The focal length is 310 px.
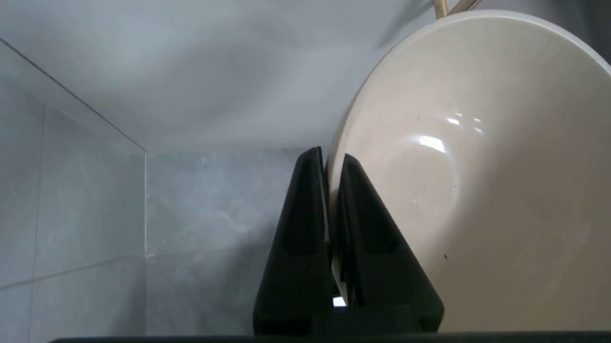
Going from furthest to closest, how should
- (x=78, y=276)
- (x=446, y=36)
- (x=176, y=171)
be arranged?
(x=176, y=171), (x=78, y=276), (x=446, y=36)

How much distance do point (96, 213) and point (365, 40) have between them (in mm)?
454

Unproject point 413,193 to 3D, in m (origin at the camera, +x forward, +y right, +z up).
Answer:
(0.159, 0.056, -0.009)

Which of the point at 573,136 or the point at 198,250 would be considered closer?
the point at 573,136

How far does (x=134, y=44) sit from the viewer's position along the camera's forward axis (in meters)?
0.26

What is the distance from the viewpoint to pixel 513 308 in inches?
5.45

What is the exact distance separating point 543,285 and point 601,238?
32 mm

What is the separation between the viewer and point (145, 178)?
694 mm

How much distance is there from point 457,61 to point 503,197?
7.7 cm

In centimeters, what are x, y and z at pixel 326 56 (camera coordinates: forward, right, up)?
(31.0, 2.3, 11.9)

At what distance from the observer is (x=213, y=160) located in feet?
2.46

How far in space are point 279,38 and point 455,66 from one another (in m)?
0.18

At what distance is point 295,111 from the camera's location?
0.47m

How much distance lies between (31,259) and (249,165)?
0.48 meters

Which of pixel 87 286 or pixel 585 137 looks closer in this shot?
pixel 585 137

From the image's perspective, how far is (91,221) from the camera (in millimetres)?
453

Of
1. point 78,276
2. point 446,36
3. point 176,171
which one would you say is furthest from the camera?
point 176,171

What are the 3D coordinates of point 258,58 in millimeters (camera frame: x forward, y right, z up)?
(301, -45, 114)

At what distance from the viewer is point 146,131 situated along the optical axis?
1.612 ft

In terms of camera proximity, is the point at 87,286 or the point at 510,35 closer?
the point at 510,35

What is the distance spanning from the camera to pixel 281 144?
0.67 metres

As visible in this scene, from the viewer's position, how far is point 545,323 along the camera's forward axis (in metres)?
0.13

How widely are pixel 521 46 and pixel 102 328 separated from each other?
2.070 ft
